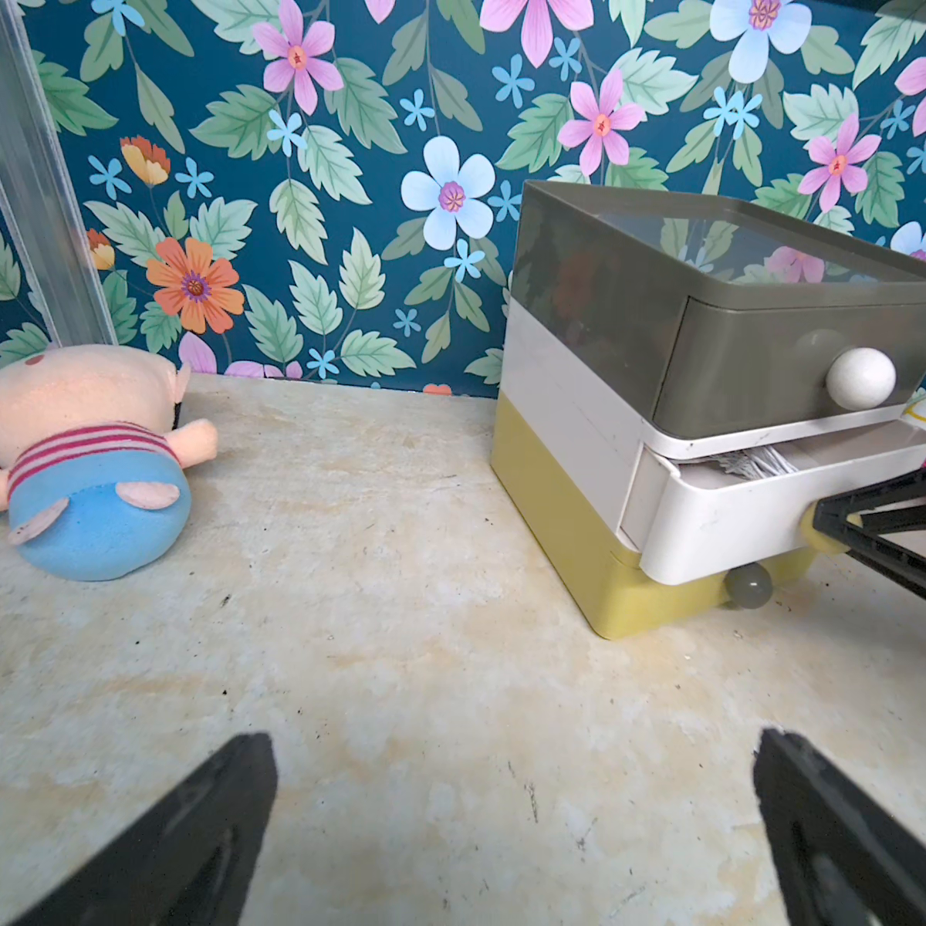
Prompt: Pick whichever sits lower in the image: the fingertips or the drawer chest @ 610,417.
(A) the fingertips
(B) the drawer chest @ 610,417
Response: A

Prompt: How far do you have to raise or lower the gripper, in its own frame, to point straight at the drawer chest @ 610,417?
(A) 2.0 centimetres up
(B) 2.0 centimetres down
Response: B

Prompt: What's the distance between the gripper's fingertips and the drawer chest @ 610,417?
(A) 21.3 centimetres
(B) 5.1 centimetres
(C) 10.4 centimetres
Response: A

